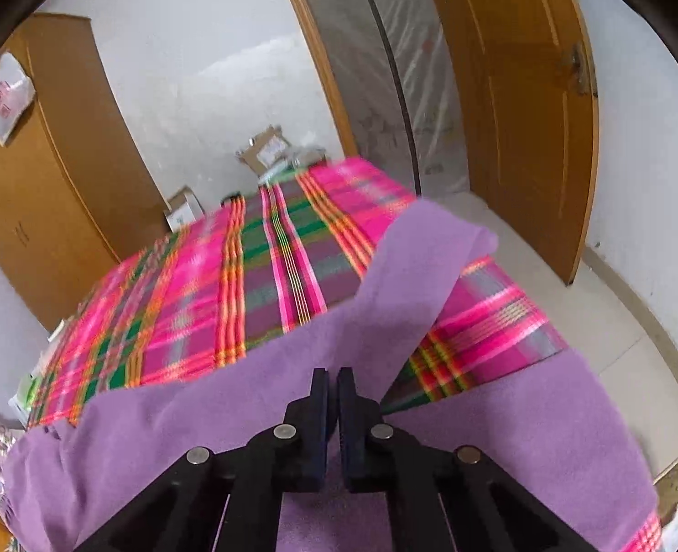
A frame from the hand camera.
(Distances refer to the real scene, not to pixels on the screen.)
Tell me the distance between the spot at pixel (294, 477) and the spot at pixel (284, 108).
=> Roughly 1382 millimeters.
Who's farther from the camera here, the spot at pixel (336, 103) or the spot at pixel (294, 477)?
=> The spot at pixel (336, 103).
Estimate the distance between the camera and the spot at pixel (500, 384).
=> Roughly 131 millimeters.
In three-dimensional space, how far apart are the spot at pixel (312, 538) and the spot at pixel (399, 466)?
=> Roughly 90 millimeters.
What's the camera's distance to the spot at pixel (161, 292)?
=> Roughly 353 millimeters.
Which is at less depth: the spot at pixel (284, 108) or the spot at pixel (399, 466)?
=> The spot at pixel (399, 466).
